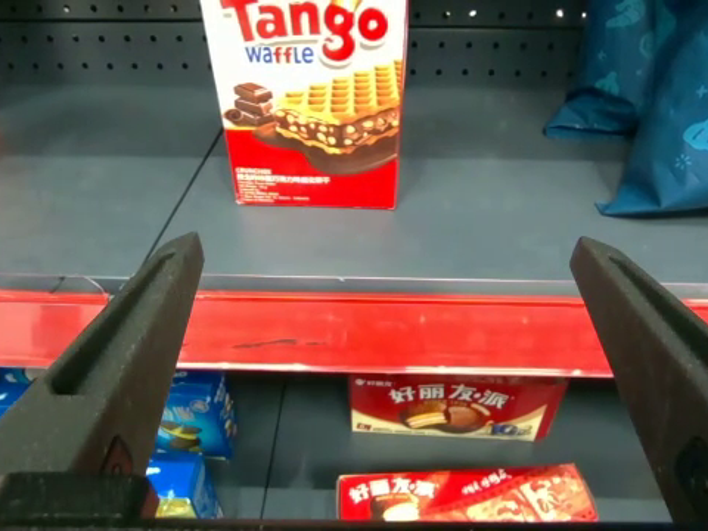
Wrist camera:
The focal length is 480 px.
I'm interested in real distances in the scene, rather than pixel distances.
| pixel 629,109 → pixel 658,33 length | 5.7 centimetres |
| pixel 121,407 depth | 7.8 centimetres |
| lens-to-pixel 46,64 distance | 50.8 centimetres |
